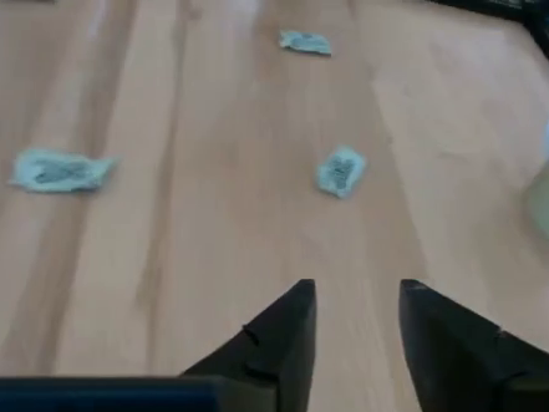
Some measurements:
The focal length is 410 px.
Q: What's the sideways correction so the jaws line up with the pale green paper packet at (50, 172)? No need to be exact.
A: left 7 in
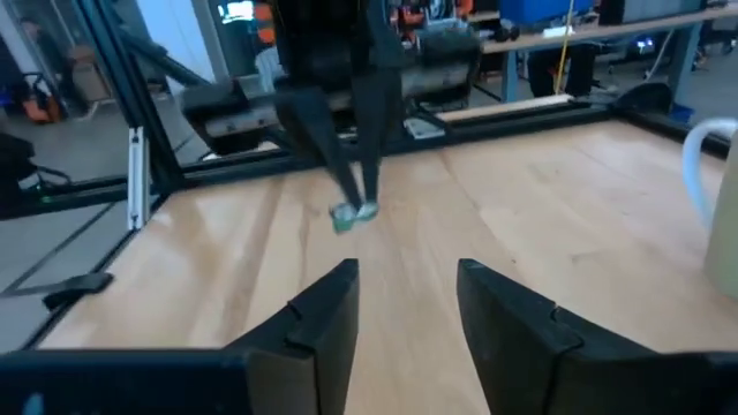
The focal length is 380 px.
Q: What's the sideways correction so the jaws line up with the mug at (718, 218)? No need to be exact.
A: right 9 in
